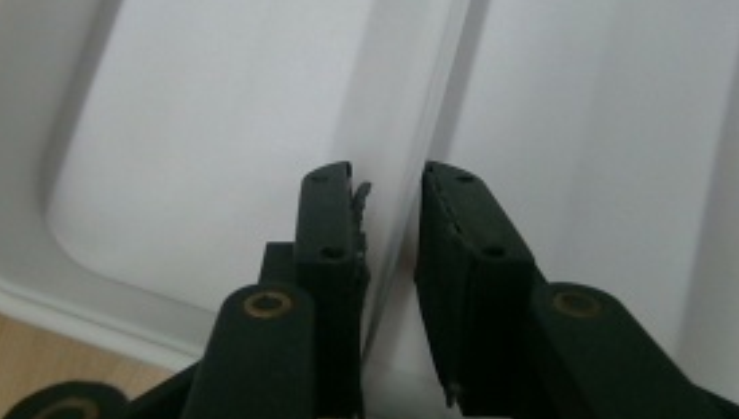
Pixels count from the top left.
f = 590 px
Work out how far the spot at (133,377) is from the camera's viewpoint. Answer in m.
0.210 metres

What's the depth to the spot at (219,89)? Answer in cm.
11.4 centimetres

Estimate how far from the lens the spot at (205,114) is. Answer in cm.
11.3 centimetres

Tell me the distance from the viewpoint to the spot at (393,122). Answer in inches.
3.9 inches

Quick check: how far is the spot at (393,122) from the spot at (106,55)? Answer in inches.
2.2 inches

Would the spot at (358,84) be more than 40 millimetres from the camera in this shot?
yes

